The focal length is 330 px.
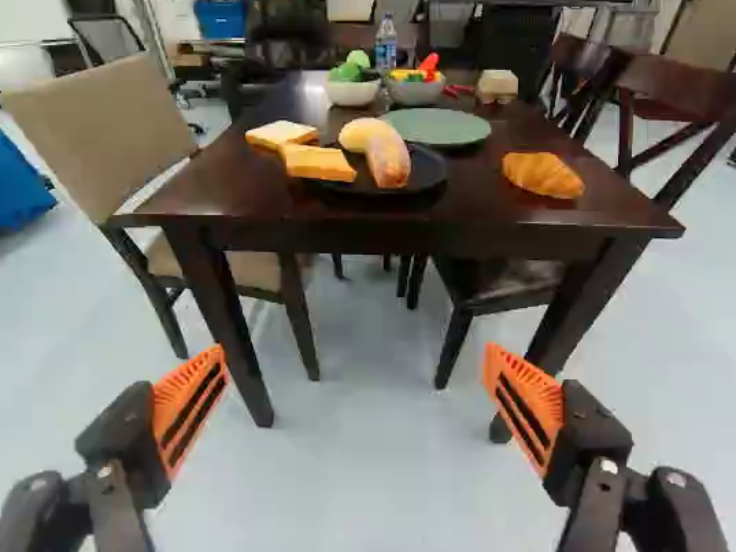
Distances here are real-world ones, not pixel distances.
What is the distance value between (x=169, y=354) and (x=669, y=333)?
5.829 feet

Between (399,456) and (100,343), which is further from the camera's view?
(100,343)

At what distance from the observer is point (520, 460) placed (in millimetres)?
848

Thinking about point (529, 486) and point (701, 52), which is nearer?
point (529, 486)

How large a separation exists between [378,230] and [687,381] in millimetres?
1251

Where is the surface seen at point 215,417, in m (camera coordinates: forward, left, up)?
(0.885, 0.428, -0.396)

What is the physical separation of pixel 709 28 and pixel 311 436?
5.848 meters

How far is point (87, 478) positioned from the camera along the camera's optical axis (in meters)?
0.096

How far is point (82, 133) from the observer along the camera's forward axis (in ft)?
2.072

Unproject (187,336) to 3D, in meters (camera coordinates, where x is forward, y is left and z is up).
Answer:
(1.083, 0.618, -0.205)

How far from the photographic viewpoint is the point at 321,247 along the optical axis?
0.480m

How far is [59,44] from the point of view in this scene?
367.2 centimetres

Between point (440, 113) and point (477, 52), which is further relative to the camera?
point (477, 52)

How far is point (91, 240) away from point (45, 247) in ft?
0.717

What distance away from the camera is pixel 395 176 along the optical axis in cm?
48.5

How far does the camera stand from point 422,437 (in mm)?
879

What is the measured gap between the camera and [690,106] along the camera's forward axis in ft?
2.205
